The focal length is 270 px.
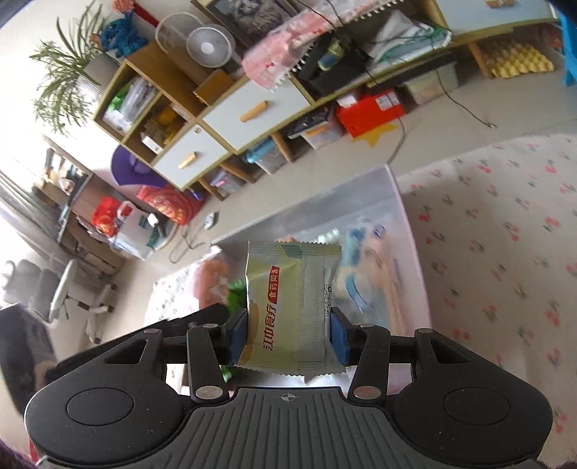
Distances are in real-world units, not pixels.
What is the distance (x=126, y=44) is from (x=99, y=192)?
4.024 ft

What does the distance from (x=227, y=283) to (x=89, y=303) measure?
255.1cm

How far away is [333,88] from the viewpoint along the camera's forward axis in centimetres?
76.4

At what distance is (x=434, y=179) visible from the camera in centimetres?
24.9

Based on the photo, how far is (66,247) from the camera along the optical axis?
1.94 meters

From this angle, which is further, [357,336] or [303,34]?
[303,34]

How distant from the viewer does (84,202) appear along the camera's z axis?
1521 millimetres

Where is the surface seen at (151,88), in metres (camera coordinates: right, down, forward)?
(-0.517, -0.603, 0.782)

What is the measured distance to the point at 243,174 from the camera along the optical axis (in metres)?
1.19

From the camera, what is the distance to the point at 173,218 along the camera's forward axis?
148.7 centimetres

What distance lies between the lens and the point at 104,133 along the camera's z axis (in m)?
1.23

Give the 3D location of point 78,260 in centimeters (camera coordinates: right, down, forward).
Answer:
(-202.7, 10.6, 201.9)

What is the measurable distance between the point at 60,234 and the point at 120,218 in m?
0.98

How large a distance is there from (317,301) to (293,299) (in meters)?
0.01

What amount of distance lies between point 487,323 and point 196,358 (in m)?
0.20

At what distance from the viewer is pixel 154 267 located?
1.58m

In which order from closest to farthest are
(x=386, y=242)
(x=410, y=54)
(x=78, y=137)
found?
1. (x=386, y=242)
2. (x=410, y=54)
3. (x=78, y=137)

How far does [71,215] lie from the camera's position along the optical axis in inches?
61.55

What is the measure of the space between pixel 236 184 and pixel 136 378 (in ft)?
4.14

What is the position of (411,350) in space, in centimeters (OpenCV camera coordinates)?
(4.1, 3.4, 8.0)

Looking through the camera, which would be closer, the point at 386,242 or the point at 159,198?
the point at 386,242

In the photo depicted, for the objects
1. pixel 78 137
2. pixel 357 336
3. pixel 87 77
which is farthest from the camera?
pixel 78 137

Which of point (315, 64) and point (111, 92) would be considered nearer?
point (315, 64)
